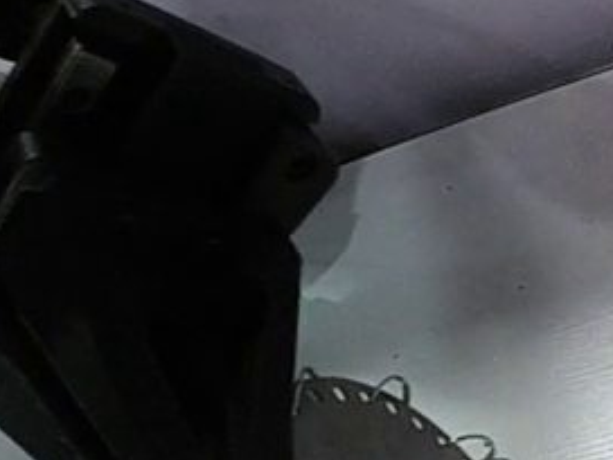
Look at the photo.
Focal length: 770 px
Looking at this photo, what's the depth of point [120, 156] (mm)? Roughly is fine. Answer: Point [120, 156] lies at roughly 146 millimeters from the camera.
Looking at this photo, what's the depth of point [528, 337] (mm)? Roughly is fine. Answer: Point [528, 337] lies at roughly 488 millimeters from the camera.
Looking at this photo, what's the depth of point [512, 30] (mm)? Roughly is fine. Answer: Point [512, 30] lies at roughly 687 millimeters from the camera.
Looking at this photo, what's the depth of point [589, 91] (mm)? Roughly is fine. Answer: Point [589, 91] lies at roughly 630 millimeters from the camera.
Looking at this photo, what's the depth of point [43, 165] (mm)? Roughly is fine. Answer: Point [43, 165] lies at roughly 128 millimeters from the camera.
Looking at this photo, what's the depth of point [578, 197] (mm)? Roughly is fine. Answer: Point [578, 197] lies at roughly 554 millimeters from the camera.
